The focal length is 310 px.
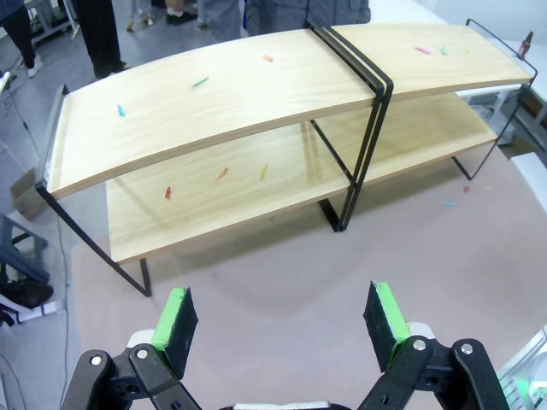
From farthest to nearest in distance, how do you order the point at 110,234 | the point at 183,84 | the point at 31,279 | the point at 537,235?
the point at 31,279, the point at 537,235, the point at 110,234, the point at 183,84

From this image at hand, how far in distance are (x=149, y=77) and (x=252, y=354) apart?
18.71 inches

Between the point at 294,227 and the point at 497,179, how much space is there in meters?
0.590

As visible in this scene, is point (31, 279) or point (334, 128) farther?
point (31, 279)

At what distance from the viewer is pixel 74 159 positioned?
306mm

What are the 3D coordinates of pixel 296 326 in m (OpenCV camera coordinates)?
(0.041, 0.211, 0.533)

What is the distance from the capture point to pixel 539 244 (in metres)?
0.594

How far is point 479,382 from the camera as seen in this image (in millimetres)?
64

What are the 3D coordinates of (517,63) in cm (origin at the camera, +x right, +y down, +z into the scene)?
(47.8, -28.6, 42.2)

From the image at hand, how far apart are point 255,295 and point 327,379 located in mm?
204

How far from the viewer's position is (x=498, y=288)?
0.547 meters

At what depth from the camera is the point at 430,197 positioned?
0.670m

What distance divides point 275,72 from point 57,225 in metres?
1.720

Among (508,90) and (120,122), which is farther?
(508,90)

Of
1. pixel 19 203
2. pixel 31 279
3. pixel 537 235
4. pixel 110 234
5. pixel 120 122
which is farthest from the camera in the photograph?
pixel 19 203

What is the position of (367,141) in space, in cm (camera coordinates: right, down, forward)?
(12.8, -9.4, 40.6)

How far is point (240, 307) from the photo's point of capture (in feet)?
1.813

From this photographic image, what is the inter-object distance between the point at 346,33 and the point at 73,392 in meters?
0.523

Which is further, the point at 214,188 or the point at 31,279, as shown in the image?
the point at 31,279

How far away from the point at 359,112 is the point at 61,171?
0.534 m

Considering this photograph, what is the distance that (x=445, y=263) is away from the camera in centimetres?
58.5

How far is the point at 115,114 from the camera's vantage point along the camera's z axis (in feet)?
1.121

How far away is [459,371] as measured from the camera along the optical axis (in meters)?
0.073
